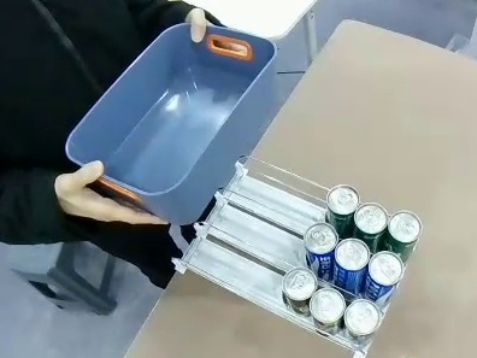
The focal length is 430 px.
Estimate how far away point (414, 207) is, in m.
0.79
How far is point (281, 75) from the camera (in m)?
2.20
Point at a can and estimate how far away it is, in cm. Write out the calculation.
Position in the image: (352, 254)
Edge pixels: (336, 263), (366, 269)
Apparent size = √((366 − 336)² + (269 − 263)²) = 31 px
Physical size ≈ 4.6 cm
Distance from the camera = focal length × physical size / apparent size = 430 × 4.6 / 31 = 63.8 cm
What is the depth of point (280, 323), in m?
0.74
